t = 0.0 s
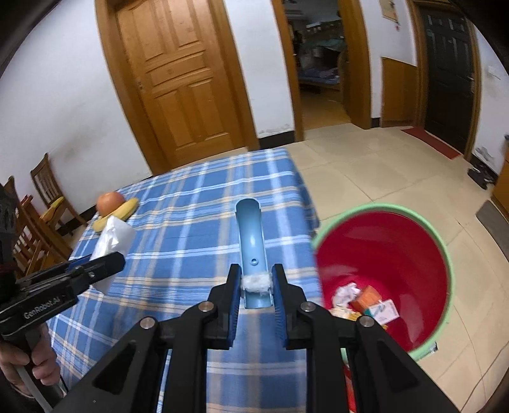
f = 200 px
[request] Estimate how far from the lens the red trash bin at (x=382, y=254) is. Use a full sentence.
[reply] From where the picture was taken, the red trash bin at (x=382, y=254) is about 32.3cm away.
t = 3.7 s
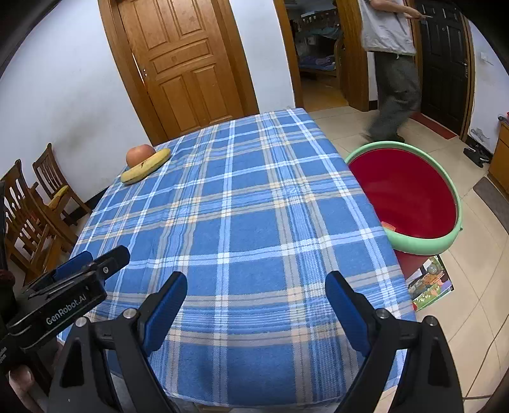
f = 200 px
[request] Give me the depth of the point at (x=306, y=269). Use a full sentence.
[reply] The point at (x=306, y=269) has a depth from the camera of 17.3cm.
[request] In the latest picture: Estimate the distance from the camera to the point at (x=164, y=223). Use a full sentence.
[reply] By my estimate, the point at (x=164, y=223) is 25.9cm from the camera.
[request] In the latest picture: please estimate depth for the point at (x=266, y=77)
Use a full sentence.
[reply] From where the picture was taken, the point at (x=266, y=77) is about 131.7cm away.
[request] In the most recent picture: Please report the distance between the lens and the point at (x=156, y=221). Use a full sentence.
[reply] Looking through the camera, the point at (x=156, y=221) is about 26.7cm away.
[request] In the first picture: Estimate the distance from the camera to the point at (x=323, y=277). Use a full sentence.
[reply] The distance between the lens and the point at (x=323, y=277) is 35.8cm.
